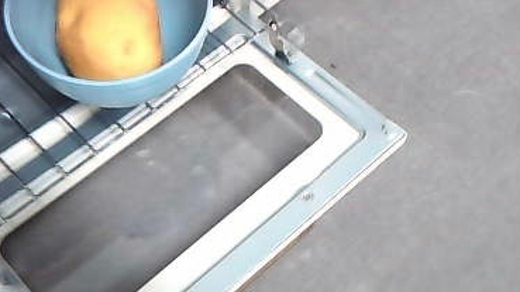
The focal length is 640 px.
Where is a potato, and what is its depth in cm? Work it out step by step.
Pixel: (106, 17)
Endpoints: (57, 22), (158, 13)
Span in the image = √((158 − 57)² + (22 − 13)²) = 101 px
Physical span ≈ 6.4 cm
Distance = focal length × physical span / span in the image = 640 × 6.4 / 101 = 40.6 cm
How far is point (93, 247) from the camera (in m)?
0.455
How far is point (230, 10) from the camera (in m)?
0.492
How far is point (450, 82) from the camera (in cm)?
51.0
